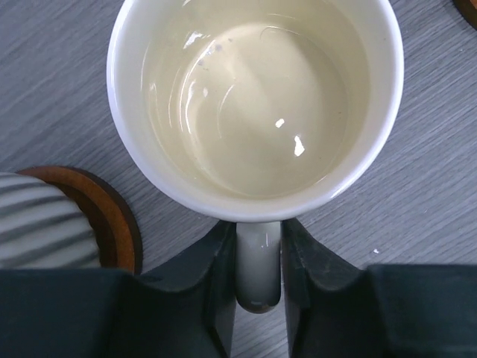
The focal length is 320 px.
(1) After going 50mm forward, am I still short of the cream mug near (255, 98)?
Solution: Nope.
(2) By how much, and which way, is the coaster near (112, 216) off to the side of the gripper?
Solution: Left by 88mm.
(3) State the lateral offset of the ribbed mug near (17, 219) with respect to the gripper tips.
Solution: Left by 103mm.
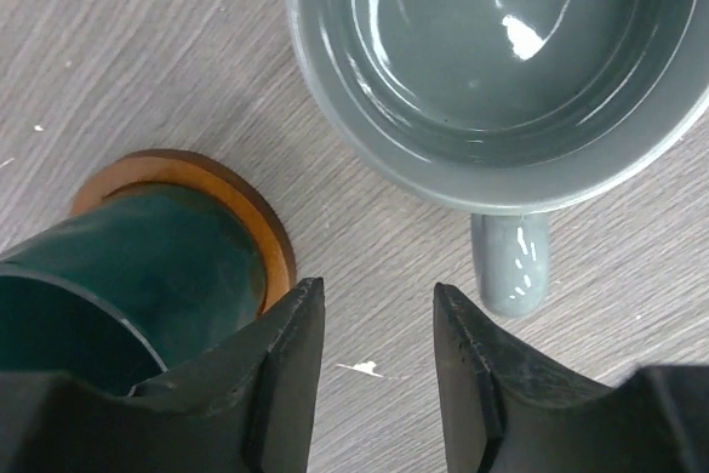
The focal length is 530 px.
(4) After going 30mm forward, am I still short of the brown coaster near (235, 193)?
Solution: Yep.
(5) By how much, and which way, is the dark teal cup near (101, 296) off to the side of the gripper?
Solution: Left by 79mm.
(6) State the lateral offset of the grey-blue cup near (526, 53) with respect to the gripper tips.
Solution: Right by 54mm.
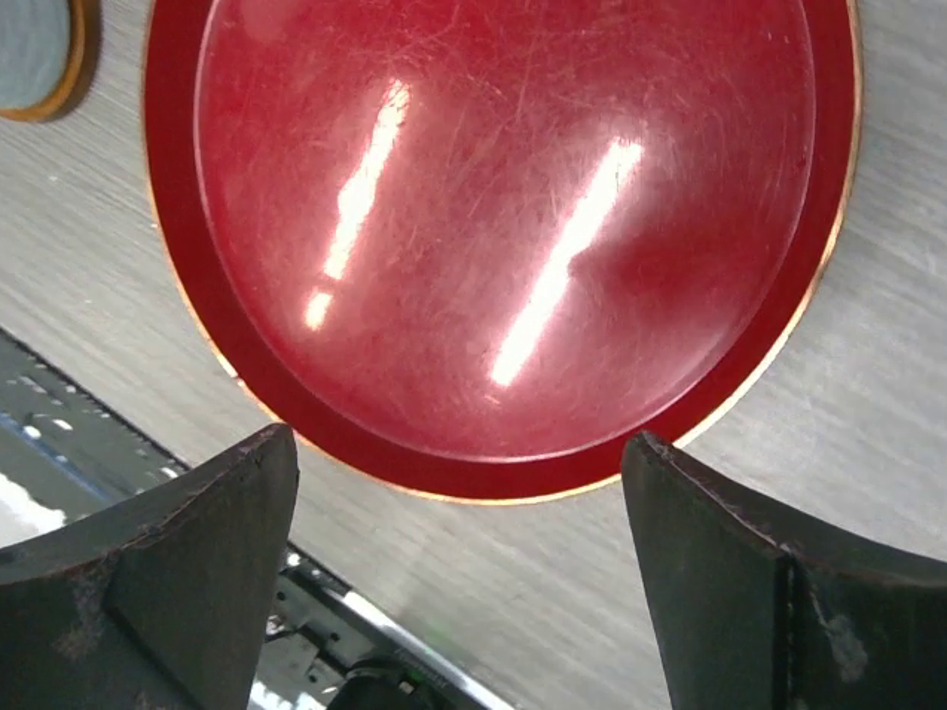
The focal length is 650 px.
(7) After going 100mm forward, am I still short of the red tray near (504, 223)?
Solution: Yep.
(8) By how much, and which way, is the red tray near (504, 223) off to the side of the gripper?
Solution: Right by 18mm.
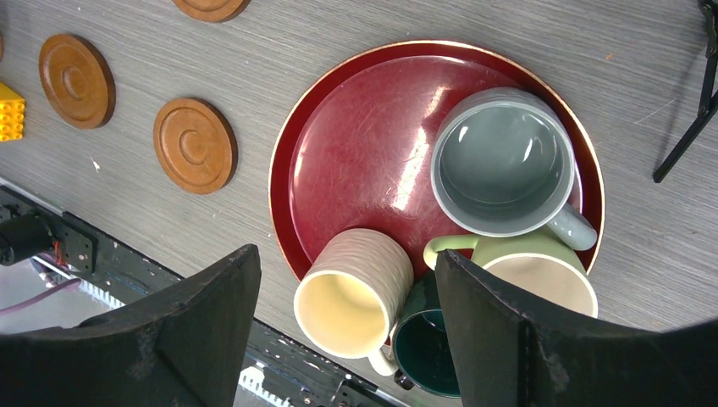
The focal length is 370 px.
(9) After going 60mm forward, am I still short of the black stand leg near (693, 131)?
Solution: Yep.
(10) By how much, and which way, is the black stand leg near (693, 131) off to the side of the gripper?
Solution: Right by 230mm.
